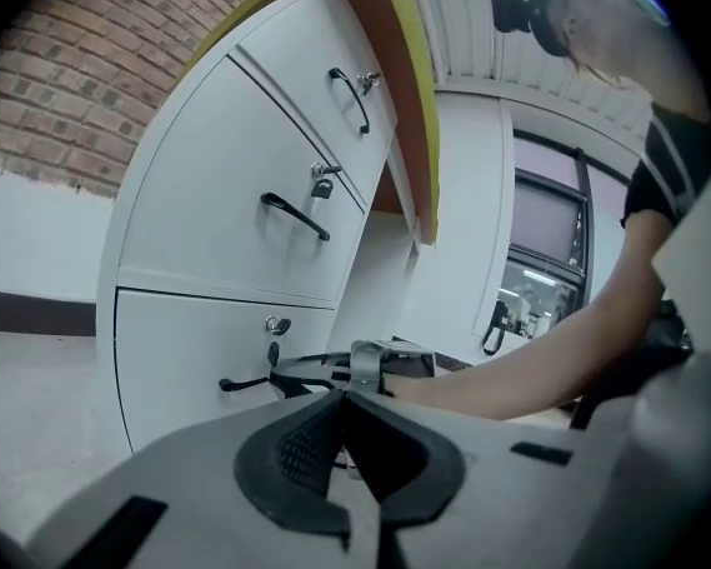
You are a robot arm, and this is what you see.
the handle @ (246, 383) depth value (m): 0.17
the spot at (431, 280) depth value (m): 1.35
the spot at (470, 299) depth value (m): 1.24
